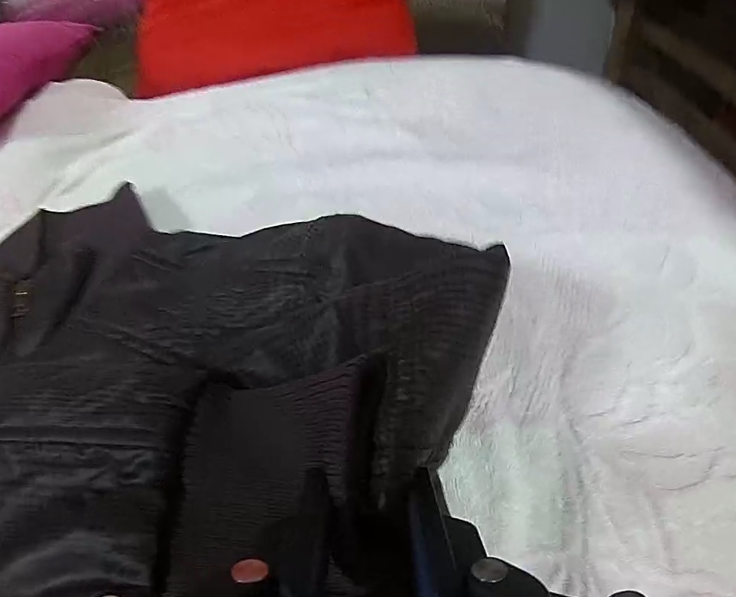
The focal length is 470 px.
farther from camera: point column 157, row 249 or point column 427, row 96? Answer in a sentence.
Answer: It would be point column 427, row 96.
What is the distance between the camera and point column 734, row 151? Answer in a sentence.
Answer: Point column 734, row 151 sits about 520 millimetres away.
What's the distance to point column 105, row 292 from the camera position? Tell me briefly.
Answer: About 251 millimetres from the camera.
Point column 423, row 32 nearer to the lens than point column 223, row 27?
Answer: no
What depth would a depth sensor at the camera report for point column 186, row 293? Tell me briefly.
Answer: Estimated at 240 millimetres.
Measure the straight-line distance from point column 423, row 32 to point column 734, row 151. Tell me briefly.
Answer: Best guess: 551 millimetres.
